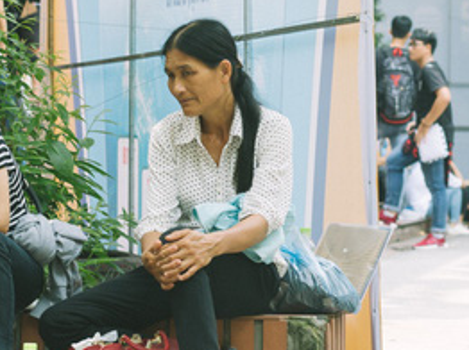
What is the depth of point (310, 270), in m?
5.02
